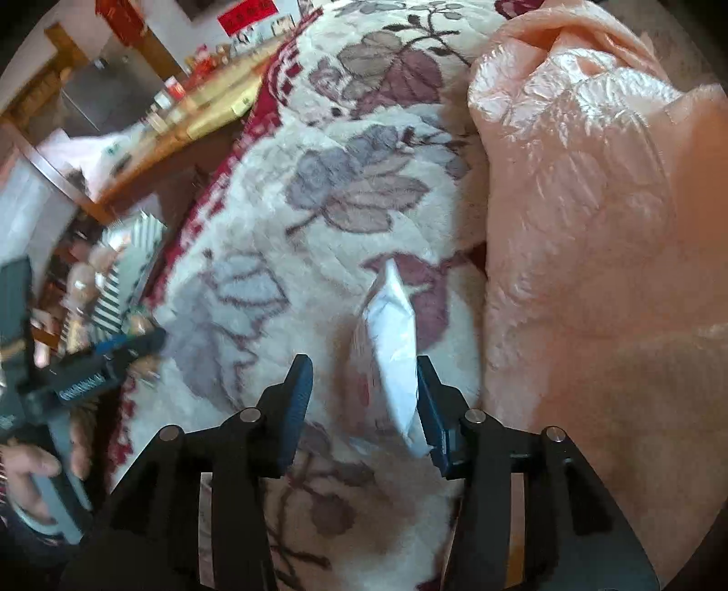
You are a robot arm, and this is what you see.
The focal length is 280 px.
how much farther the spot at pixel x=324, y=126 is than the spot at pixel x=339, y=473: 13.7 cm
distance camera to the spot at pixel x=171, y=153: 53.4 cm
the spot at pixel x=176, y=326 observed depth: 19.4 cm
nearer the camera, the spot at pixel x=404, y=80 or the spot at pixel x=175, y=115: The spot at pixel x=404, y=80
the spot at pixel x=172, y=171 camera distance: 61.7 cm
